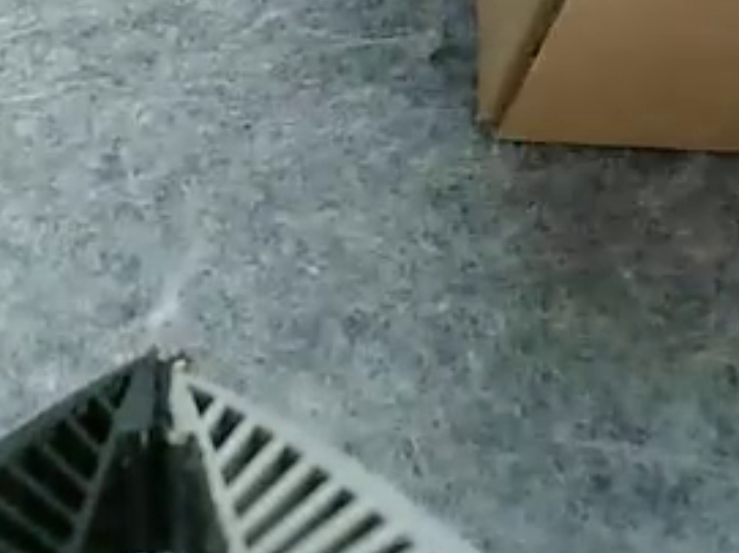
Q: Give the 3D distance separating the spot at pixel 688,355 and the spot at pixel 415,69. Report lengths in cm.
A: 6.2cm.
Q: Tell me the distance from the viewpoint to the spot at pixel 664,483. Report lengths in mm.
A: 184mm.
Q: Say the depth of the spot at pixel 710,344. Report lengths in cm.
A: 19.3cm.
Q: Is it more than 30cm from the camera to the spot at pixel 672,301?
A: No.
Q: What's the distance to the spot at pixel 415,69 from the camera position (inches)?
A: 8.1in.
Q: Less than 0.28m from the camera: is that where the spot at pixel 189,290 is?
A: Yes.
